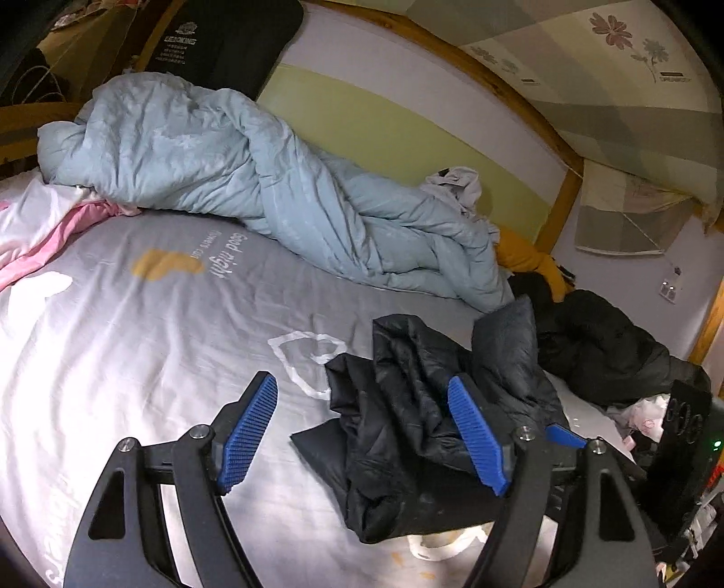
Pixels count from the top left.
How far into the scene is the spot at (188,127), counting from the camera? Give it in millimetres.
451 mm

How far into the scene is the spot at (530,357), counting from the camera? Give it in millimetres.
168 mm

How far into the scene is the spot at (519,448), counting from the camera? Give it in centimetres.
6.3 cm

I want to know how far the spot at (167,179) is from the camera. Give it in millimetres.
429 mm

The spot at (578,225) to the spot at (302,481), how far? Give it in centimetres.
144.7 cm

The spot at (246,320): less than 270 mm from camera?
no

